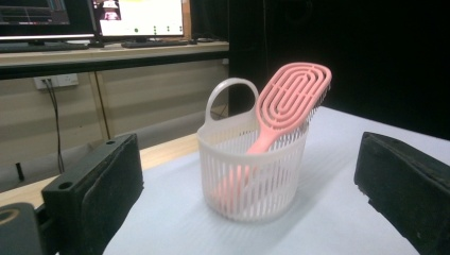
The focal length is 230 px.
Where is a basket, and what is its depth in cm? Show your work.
Pixel: (252, 198)
Opposite edges: (199, 142), (300, 160)
Size in pixels = √((300 - 199)² + (160 - 142)²) = 103 px
Real size ≈ 11.1 cm
Depth = focal length × real size / size in pixels = 230 × 11.1 / 103 = 24.8 cm
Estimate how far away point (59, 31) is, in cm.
130.3
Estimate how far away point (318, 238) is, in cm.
23.8
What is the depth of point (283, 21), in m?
1.284
